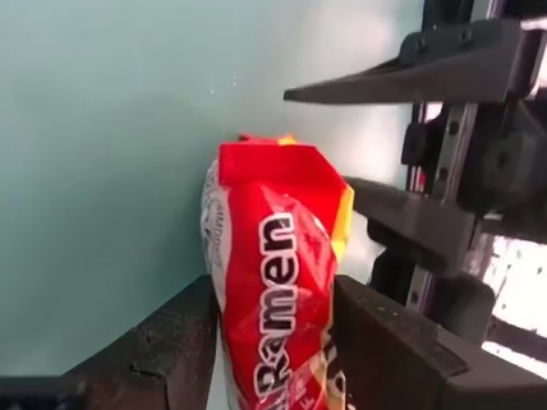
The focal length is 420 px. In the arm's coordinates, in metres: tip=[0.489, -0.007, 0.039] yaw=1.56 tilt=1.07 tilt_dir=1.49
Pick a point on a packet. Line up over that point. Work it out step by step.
Packet: pixel (272, 243)
Going straight down, the gripper lands at: (155, 257)
Offset right in the image: about -0.014 m (measured parallel to the ground, though from here the point appears right of the landing spot)
Offset up in the image: about 0.022 m
Image right, in the arm's axes = (cos(yaw), sin(yaw)) = (cos(1.56), sin(1.56)) = (0.011, 1.000)
Image up, in the arm's axes = (-sin(yaw), cos(yaw)) = (-1.000, 0.011)
Move = offset right * image right + offset up * image up = -0.014 * (0.011, 1.000) + 0.022 * (-1.000, 0.011) = (-0.022, -0.014) m
Goal = tip + move = (0.489, -0.007) + (-0.022, -0.014) = (0.467, -0.021) m
Length of the move = sqrt((-0.022)^2 + (-0.014)^2) = 0.026 m
Already lined up (within 0.02 m)? 0.026 >= 0.02, so no
